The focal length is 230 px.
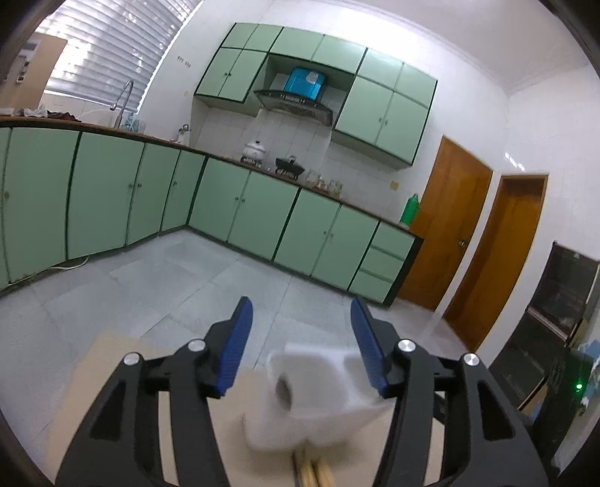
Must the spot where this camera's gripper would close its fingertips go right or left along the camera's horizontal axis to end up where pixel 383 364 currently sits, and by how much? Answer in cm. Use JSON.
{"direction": "right", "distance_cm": 2.8}

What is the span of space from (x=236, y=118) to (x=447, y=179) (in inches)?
101.86

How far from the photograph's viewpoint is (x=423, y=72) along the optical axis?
1.58 metres

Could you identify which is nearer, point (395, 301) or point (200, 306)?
point (200, 306)

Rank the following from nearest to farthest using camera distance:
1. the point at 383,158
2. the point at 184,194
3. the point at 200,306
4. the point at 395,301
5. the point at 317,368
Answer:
the point at 317,368 < the point at 200,306 < the point at 184,194 < the point at 383,158 < the point at 395,301

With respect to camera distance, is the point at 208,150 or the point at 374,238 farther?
the point at 208,150

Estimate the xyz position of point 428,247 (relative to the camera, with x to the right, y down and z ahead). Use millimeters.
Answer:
(1493, 26, 2440)

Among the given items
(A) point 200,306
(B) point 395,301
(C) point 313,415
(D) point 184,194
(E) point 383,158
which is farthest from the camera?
(B) point 395,301

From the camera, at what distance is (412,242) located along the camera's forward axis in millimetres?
1890

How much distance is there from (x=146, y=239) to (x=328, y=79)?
92.44 inches

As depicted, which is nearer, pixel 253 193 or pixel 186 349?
pixel 186 349

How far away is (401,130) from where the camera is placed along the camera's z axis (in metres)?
1.77

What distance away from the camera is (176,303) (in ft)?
3.55

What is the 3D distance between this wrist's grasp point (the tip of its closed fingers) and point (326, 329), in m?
1.42

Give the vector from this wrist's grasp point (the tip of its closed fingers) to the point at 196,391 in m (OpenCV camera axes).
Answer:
(-0.030, 0.007, -0.080)

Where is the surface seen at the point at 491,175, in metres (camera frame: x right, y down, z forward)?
(2.455, -0.913, 2.123)

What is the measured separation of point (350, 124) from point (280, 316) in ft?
5.52

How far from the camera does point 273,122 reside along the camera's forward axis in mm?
2315

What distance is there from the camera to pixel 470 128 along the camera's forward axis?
6.671 feet

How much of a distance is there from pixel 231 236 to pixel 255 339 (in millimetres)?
1209

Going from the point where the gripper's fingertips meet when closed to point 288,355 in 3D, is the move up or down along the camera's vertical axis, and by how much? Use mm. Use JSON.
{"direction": "down", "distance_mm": 75}

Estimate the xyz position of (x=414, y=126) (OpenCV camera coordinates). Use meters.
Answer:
(1.039, -1.108, 1.742)

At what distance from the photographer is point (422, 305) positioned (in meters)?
2.61

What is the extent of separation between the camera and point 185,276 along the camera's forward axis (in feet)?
4.48

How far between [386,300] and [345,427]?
2025 mm

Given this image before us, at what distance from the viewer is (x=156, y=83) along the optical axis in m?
1.32

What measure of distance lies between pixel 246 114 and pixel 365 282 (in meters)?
2.25
